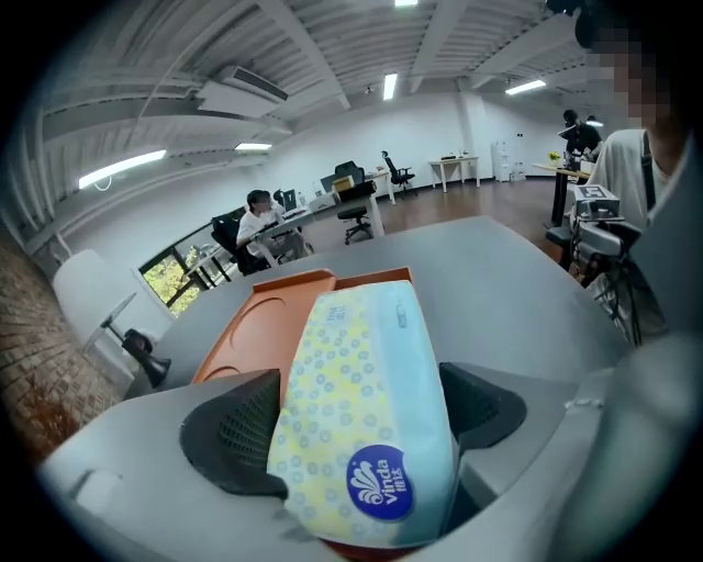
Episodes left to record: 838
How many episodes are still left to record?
838 episodes
camera distance: the spot at (x=503, y=326) less than the spot at (x=247, y=259)? Write 1 for yes and 0 for no.
1
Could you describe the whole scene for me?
A gripper with dark, textured fingers holds a soft yellow and light-blue Vinda package above a grey table, with an orange-brown tray beneath it. Behind the table is a bright office-like room with desks, black chairs and a seated person in a white top. Another person stands at the right with their face blurred out, and long lights hang from the pale ceiling.
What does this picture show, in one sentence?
A wide-angle view from a gripper shows it grasping a patterned package over a grey table in a large room with desks and people.
what is the distance from camera to the spot at (x=432, y=137) minus the distance to the spot at (x=261, y=318)
Report lengths in millimetres. No need to be exact. Answer in a sentence.
Relative to the camera, the spot at (x=432, y=137) is deeper than the spot at (x=261, y=318) by 2541 millimetres.
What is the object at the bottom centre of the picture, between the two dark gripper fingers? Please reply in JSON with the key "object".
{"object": "Vinda tissue pack"}
